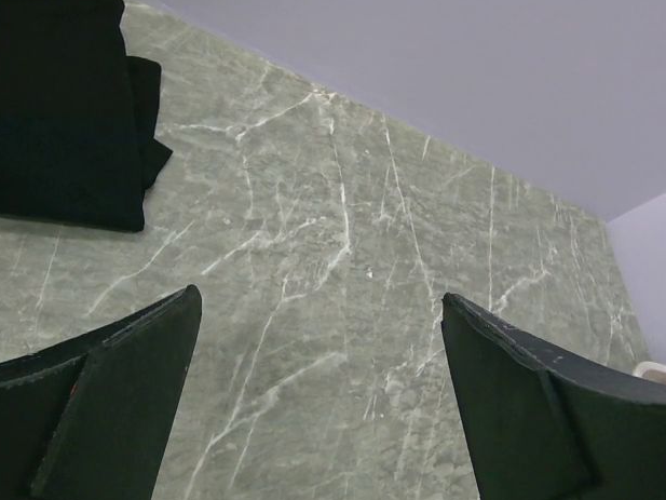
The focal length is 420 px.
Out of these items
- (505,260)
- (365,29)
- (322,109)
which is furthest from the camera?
(505,260)

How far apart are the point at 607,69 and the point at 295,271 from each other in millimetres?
530

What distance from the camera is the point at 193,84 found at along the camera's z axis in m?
0.50

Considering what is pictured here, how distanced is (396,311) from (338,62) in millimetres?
354

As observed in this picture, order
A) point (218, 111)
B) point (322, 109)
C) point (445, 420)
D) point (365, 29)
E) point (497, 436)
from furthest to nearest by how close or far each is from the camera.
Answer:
1. point (322, 109)
2. point (365, 29)
3. point (218, 111)
4. point (445, 420)
5. point (497, 436)

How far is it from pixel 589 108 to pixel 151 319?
0.74 meters

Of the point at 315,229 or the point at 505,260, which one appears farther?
the point at 505,260

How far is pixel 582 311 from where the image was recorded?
69.8 centimetres

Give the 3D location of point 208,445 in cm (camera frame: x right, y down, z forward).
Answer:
(-10.1, 15.9, 34.2)

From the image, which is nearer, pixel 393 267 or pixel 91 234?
pixel 91 234

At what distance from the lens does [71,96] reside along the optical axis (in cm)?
35.1

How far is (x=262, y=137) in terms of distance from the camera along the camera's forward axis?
1.692 ft

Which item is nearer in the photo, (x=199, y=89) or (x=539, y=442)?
(x=539, y=442)

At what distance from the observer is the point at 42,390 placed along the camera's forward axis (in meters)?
0.07

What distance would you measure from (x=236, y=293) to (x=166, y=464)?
0.16 metres

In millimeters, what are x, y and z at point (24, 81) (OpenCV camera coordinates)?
(-242, -132, 330)

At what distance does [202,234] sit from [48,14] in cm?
22.3

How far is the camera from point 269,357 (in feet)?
1.31

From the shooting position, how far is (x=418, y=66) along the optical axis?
593 millimetres

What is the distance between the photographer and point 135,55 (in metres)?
0.47

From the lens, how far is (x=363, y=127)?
24.41 inches

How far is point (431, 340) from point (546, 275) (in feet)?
1.00

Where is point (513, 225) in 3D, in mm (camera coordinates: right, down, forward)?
(304, -42, 707)
